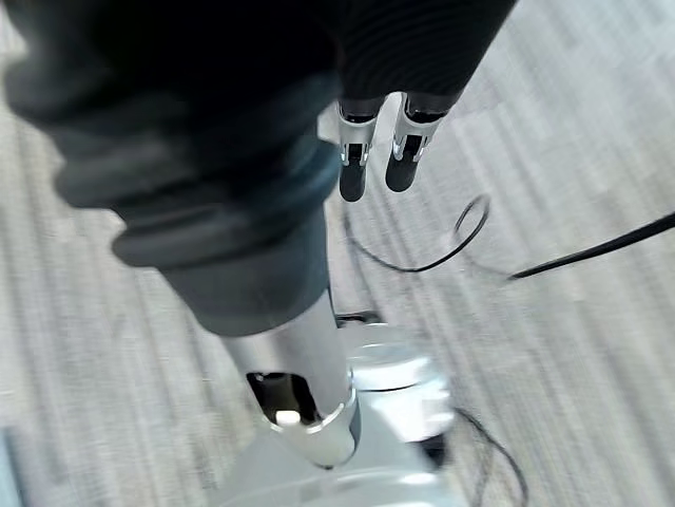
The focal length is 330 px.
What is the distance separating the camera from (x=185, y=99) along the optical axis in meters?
0.048

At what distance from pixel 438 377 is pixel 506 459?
6.80 inches

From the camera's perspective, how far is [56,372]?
56.5cm

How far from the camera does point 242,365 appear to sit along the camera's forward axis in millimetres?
84

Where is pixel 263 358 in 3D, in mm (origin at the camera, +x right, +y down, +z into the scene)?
(-14, 22, 82)

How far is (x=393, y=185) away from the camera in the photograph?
0.620ft

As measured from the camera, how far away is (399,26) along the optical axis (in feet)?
0.198

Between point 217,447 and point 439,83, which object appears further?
point 217,447

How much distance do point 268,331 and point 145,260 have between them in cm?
3.0

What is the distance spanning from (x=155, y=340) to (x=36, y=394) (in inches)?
8.42

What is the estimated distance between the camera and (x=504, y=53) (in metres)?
0.687

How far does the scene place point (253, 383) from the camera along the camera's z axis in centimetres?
9.0

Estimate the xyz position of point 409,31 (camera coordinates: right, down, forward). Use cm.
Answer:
(1.6, -4.3, 6.1)

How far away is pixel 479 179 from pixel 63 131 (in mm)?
699

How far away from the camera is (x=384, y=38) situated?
0.064 metres

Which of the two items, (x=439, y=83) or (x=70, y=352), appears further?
(x=70, y=352)

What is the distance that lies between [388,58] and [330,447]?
0.478 feet

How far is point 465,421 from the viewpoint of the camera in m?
0.570

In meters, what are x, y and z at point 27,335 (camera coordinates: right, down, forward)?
(-0.504, 0.114, 0.573)

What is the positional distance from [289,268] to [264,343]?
2.2 centimetres
